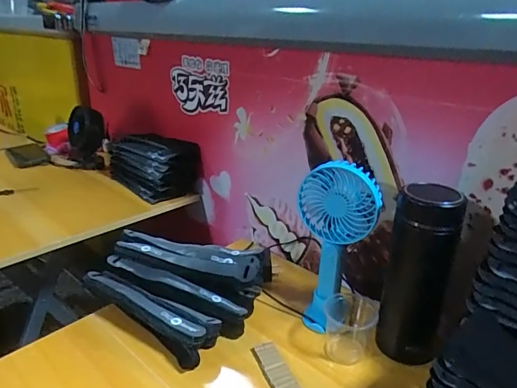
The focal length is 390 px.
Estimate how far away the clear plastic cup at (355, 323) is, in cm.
49.5
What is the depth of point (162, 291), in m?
0.495
